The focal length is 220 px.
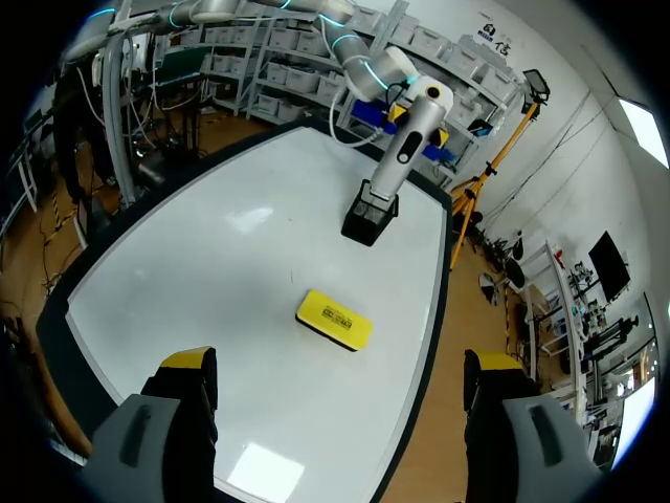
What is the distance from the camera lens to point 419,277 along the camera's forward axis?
1.484 feet

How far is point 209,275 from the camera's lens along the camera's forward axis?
0.298 meters

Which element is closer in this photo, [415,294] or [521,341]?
[415,294]

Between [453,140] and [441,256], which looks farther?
[453,140]

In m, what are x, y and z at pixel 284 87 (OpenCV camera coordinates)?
(-0.579, -1.732, 1.720)

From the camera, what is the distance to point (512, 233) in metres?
2.136

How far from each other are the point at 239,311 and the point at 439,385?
135.4 centimetres

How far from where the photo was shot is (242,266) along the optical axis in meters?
0.328

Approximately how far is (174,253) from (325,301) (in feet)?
0.868

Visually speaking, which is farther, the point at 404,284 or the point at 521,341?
the point at 521,341

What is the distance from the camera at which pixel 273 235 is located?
1.260 ft

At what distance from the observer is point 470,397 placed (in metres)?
0.062

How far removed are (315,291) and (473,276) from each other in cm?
206.1

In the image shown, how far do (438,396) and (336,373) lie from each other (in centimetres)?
122.0

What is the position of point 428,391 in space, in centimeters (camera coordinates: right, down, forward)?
(53.4, 81.6, 108.1)

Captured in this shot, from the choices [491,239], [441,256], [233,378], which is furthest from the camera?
[491,239]

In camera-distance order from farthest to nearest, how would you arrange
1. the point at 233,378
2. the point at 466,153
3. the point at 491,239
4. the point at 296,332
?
the point at 491,239 → the point at 466,153 → the point at 296,332 → the point at 233,378

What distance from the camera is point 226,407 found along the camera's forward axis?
205 millimetres

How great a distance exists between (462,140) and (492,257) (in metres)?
1.386

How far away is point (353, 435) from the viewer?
9.22 inches

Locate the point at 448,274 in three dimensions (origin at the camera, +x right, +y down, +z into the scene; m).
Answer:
(0.267, 0.043, 0.499)

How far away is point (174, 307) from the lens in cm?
24.8

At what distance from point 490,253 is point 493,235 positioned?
0.271 metres
